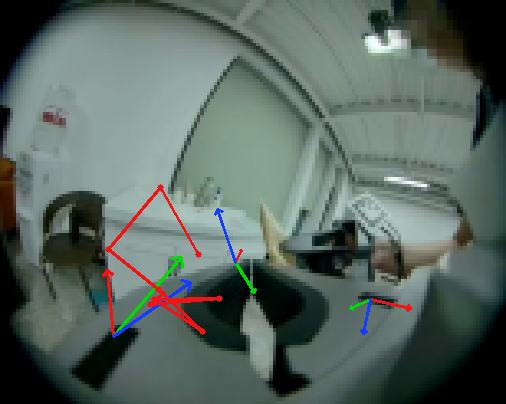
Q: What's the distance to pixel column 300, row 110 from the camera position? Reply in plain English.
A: 5 ft or so.
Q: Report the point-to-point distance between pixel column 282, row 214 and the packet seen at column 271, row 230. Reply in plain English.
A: Approximately 6 ft.
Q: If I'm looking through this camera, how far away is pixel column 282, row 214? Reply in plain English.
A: It's about 6 ft away.
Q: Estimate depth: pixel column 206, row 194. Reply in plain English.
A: The depth is 3 ft.
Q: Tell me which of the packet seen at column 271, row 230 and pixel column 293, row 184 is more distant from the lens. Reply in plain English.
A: Pixel column 293, row 184, by depth.
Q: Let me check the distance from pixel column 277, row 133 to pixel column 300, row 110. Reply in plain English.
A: My estimate is 2 ft.
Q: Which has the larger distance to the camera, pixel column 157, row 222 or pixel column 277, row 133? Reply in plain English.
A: That's pixel column 277, row 133.
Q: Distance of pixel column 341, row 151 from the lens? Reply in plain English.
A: That's 8 ft.
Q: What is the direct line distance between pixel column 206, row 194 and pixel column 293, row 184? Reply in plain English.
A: About 4 ft.
